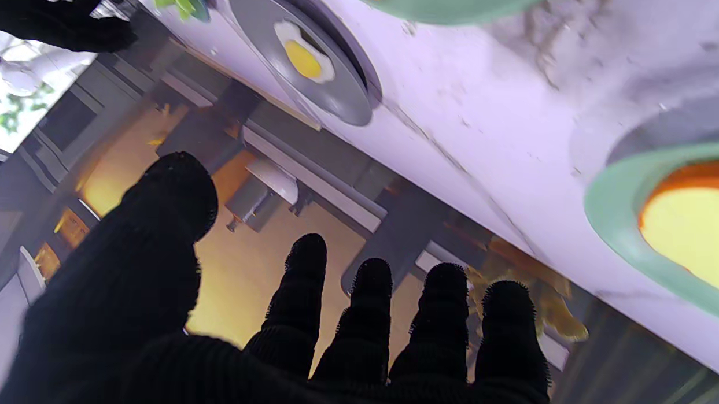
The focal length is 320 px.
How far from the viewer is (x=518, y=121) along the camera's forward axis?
21.1cm

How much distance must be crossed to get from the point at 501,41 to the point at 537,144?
8.4 centimetres

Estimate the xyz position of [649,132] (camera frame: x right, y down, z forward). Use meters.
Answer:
(0.136, -0.032, 0.151)

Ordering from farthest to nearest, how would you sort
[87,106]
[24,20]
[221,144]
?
[87,106] → [221,144] → [24,20]

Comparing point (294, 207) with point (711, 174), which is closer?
point (711, 174)

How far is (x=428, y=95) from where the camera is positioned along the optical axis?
0.26 metres

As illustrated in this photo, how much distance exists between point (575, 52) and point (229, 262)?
0.64 m

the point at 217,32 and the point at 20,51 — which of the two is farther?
the point at 20,51

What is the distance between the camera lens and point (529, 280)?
43.9 centimetres

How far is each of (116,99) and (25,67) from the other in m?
1.22

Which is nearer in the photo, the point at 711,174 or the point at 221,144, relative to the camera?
the point at 711,174

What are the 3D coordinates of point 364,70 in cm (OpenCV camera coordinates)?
(0.4, -12.2, 29.6)

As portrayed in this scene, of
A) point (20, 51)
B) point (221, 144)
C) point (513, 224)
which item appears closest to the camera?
point (513, 224)

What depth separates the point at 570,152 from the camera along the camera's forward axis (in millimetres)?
203

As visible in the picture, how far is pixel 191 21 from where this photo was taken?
60.5cm

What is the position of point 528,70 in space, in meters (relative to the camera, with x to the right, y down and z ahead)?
(0.089, -0.069, 0.169)

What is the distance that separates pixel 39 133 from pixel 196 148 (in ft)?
2.03

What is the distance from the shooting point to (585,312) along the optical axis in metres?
0.40

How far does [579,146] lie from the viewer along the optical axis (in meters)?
0.19

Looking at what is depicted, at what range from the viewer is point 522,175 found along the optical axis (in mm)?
268

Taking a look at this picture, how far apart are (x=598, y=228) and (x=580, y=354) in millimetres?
292

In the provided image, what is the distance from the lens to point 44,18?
0.27 meters

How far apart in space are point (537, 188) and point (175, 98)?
891 millimetres
